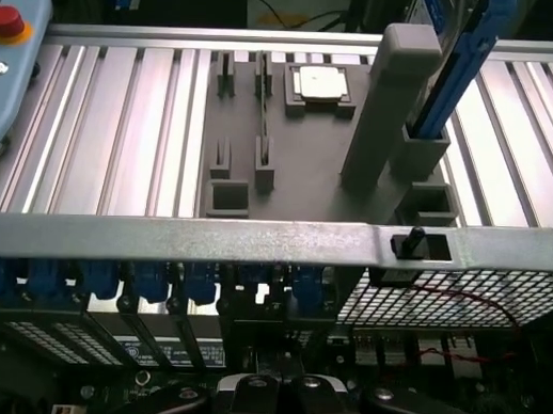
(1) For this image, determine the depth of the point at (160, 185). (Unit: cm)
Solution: 35.6 cm
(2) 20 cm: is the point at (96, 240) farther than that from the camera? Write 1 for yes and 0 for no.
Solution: 0
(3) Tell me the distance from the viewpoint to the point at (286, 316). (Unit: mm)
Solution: 167 mm
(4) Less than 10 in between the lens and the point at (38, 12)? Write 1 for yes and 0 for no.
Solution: 0
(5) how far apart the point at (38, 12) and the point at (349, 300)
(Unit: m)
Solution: 0.424 m
